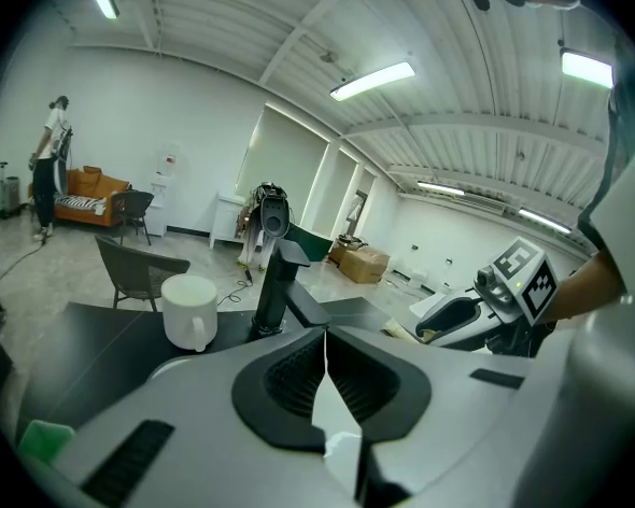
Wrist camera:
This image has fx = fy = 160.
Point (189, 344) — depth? Approx. 19 centimetres
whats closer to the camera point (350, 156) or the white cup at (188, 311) The white cup at (188, 311)
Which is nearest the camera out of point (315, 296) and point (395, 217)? Point (315, 296)
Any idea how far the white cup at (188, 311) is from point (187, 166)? Approx. 289 centimetres
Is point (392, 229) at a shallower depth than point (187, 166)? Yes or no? No
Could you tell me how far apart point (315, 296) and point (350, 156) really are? Approx. 341 centimetres
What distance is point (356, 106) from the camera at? Approx. 209 centimetres
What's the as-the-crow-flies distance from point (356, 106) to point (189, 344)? Approx. 332 centimetres
